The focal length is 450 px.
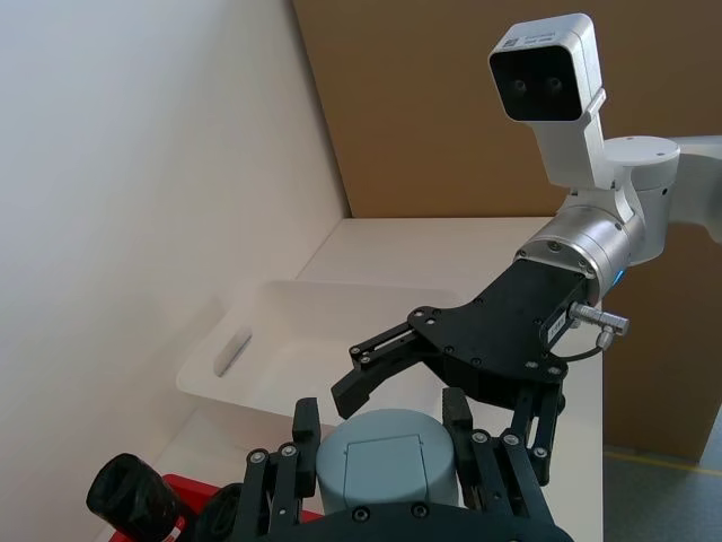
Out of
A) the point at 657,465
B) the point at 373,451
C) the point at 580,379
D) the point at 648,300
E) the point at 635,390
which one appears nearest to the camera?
the point at 373,451

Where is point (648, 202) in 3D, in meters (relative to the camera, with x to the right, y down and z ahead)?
(0.200, -0.044, 0.309)

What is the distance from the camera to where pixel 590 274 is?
0.852ft

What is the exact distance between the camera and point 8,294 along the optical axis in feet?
1.33

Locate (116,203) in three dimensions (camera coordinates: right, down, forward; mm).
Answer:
(-277, -69, 496)

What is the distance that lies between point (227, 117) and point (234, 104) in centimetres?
2.6

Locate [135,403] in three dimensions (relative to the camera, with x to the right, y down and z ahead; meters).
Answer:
(-0.273, 0.166, 0.530)

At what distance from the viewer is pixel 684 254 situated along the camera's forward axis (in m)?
0.75

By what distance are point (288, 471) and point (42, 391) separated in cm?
40.7

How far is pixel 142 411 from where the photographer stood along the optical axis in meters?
0.54

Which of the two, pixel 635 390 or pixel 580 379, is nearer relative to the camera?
pixel 580 379

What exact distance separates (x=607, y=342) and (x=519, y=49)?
6.09 inches

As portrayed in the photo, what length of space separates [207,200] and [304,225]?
9.46 inches

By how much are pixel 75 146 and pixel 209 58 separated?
23.6 cm

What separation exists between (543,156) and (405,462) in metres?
0.19

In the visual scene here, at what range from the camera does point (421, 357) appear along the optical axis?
0.811 ft

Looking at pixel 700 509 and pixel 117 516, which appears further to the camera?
pixel 700 509

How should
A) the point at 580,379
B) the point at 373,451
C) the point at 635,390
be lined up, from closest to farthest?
the point at 373,451, the point at 580,379, the point at 635,390

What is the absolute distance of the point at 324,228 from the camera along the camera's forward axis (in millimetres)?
897

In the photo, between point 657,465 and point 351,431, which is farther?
point 657,465

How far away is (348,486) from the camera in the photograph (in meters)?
0.15

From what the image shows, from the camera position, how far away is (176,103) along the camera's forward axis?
1.839 ft

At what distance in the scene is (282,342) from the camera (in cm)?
65.0
